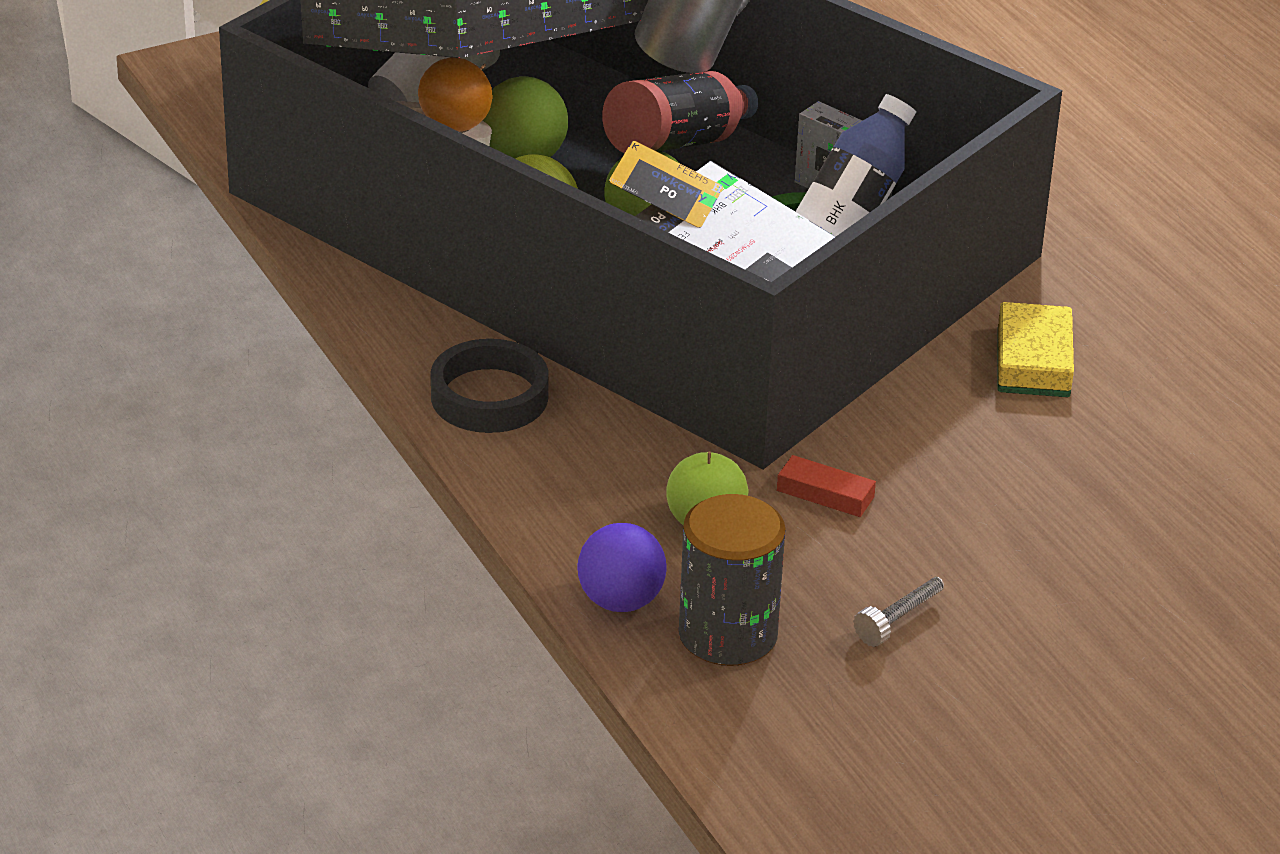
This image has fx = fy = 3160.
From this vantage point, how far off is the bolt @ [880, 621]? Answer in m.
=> Approximately 2.34 meters
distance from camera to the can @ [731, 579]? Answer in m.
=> Approximately 2.27 meters
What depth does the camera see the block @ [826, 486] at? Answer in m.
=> Approximately 2.47 meters
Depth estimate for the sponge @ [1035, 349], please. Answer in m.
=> Approximately 2.61 meters
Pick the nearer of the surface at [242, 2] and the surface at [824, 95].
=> The surface at [824, 95]
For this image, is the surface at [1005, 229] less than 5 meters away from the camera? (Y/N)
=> Y
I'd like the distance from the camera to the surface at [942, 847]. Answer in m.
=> Approximately 2.19 meters
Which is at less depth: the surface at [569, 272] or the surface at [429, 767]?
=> The surface at [569, 272]
